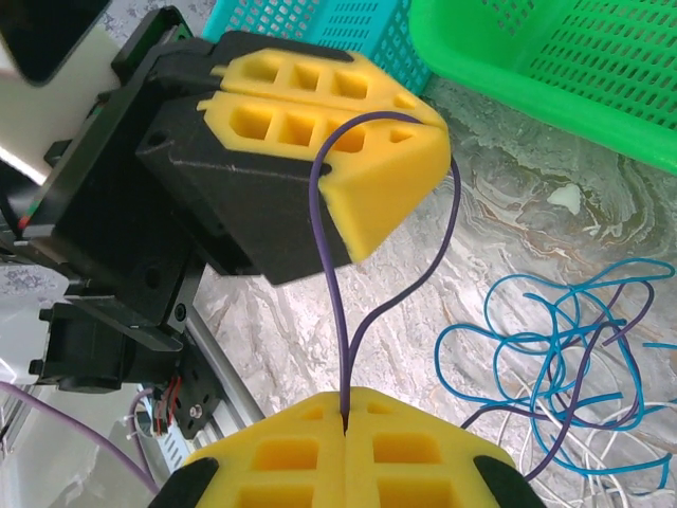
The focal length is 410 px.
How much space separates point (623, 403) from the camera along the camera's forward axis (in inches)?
8.82

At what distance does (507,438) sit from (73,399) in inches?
24.29

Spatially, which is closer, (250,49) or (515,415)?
(250,49)

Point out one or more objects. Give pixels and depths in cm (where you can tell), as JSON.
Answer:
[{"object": "pale wire", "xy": [618, 486]}, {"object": "marbled tabletop", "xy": [508, 212], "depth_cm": 29.2}, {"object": "blue wire", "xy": [550, 349]}]

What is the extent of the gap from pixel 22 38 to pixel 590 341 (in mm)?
281

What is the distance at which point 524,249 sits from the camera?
0.279 m

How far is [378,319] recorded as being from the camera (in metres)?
0.336

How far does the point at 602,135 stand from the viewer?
0.580 feet

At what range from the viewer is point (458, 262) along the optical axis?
306 mm

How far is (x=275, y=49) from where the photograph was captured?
0.386 ft

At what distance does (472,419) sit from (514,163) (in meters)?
0.181

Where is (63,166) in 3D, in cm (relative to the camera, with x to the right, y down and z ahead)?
(-6.5, -2.1, 9.6)

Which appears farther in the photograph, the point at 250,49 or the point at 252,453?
the point at 250,49

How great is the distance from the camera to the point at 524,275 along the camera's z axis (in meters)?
0.274

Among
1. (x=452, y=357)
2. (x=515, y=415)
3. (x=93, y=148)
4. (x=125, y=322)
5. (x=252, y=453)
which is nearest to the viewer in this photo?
(x=252, y=453)

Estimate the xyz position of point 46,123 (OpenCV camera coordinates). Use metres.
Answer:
(-0.081, -0.036, 0.113)

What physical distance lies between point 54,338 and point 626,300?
1.466 ft

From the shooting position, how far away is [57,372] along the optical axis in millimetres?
363
